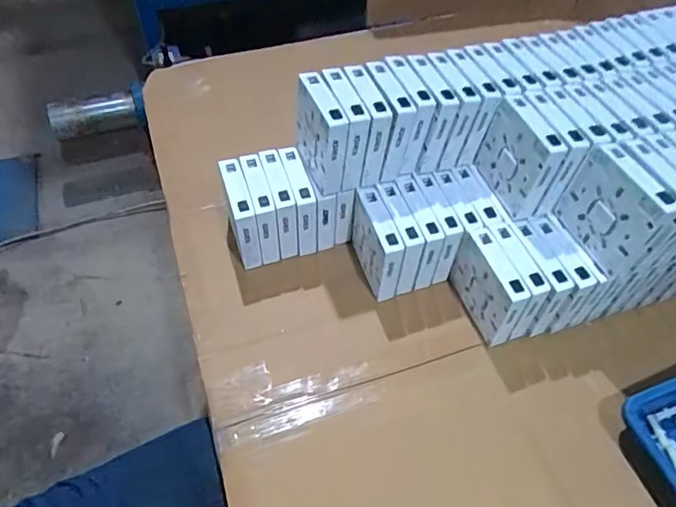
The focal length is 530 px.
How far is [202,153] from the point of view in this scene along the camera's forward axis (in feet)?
4.026

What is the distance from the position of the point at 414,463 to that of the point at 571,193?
11.40 inches

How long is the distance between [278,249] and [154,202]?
116.7cm

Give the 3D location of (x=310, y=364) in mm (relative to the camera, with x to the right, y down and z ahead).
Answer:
(-26, 109, 515)

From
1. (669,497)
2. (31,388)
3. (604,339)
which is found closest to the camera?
(669,497)

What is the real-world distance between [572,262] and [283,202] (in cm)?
28.2

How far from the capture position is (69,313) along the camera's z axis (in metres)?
1.392

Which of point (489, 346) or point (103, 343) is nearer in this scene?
point (489, 346)

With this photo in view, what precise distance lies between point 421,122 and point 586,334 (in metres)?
0.274

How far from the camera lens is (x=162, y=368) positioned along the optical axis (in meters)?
1.277

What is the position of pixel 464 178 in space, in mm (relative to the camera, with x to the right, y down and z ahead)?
(135, -80, 565)

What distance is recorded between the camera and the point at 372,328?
54.2cm

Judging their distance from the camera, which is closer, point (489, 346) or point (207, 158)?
point (489, 346)

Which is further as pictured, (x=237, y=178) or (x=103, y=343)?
(x=103, y=343)

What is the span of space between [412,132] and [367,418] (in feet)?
0.902

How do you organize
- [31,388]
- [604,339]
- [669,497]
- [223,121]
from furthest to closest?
[31,388] → [223,121] → [604,339] → [669,497]

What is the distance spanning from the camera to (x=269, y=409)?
19.05 inches

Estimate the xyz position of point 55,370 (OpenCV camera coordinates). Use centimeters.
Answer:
(-69.6, 28.9, 129.5)

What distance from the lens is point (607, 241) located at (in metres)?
0.470

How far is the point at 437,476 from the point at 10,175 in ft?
5.855

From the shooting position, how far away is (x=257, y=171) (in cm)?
55.6

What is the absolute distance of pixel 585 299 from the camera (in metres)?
0.497

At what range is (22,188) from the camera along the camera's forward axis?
170.3 centimetres
